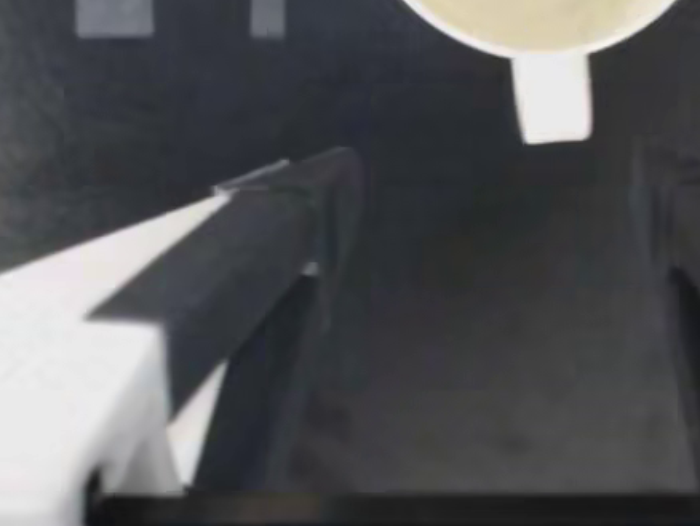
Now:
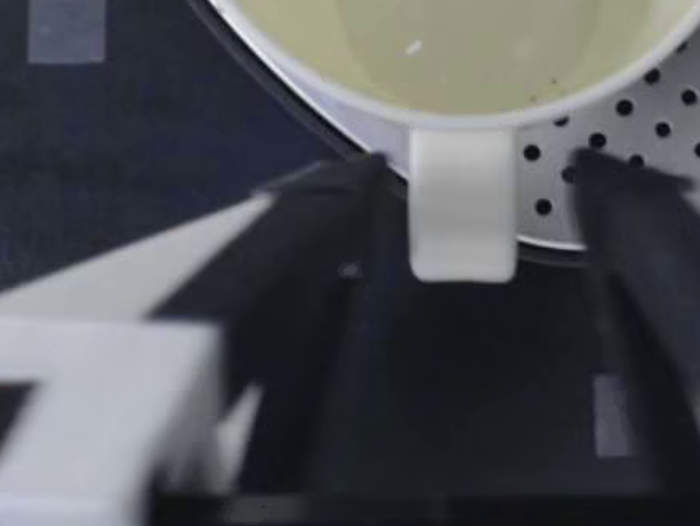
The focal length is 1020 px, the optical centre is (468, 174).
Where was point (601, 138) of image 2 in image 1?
out of view
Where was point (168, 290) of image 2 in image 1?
on the gripper
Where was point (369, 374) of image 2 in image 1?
out of view
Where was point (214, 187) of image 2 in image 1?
out of view
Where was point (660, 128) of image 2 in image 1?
out of view
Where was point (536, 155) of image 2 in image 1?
out of view
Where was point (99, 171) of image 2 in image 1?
out of view
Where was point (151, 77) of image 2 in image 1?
out of view
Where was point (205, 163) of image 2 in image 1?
out of view
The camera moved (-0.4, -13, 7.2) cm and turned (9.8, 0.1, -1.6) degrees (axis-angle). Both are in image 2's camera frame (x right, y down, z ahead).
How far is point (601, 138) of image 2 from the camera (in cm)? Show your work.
Match in image 1: out of view, so can't triangulate
Depth by eye ≈ 21.6 cm
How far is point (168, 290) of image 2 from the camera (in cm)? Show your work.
Match in image 1: it moves with the camera, so can't triangulate
Depth by eye ≈ 7.4 cm
